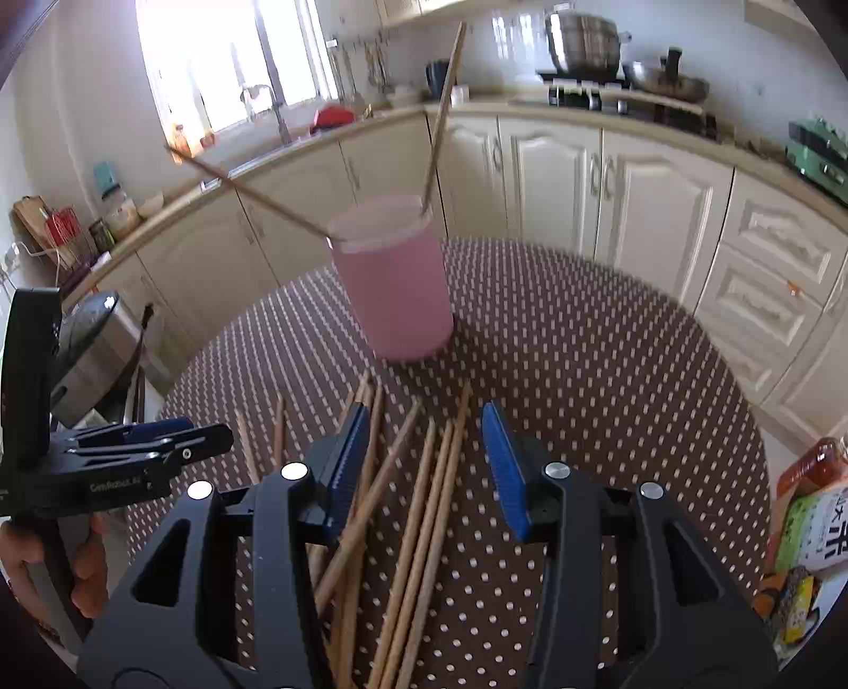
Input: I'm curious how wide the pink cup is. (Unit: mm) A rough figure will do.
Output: 75 millimeters.
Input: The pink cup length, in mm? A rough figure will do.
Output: 136 millimeters.
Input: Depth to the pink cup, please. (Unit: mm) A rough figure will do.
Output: 203 millimeters.
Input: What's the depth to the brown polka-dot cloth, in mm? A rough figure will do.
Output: 229 millimeters.
